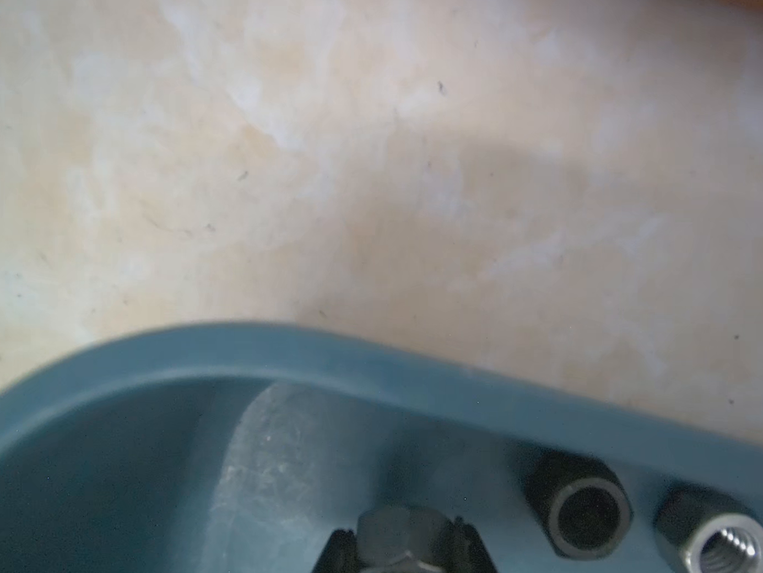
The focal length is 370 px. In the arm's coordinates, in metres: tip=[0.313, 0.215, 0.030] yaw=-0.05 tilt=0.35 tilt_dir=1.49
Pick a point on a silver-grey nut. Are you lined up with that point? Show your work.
Silver-grey nut: pixel (396, 529)
Going straight down, the gripper lands at: (406, 535)
Gap right in the picture: about -0.002 m
Gap up in the picture: about 0.005 m
Picture right, in the arm's axes = (cos(yaw), sin(yaw)) = (cos(-0.05), sin(-0.05)) = (0.999, -0.050)
Picture up, in the arm's axes = (-sin(yaw), cos(yaw)) = (0.050, 0.999)
Move = gap right * picture right + gap up * picture up = -0.002 * (0.999, -0.050) + 0.005 * (0.050, 0.999) = (-0.002, 0.005) m
Target = tip + move = (0.313, 0.215) + (-0.002, 0.005) = (0.311, 0.220) m
Distance to move = sqrt((-0.002)^2 + 0.005^2) = 0.005 m
Lined up (within 0.02 m)? 0.005 < 0.02, so yes
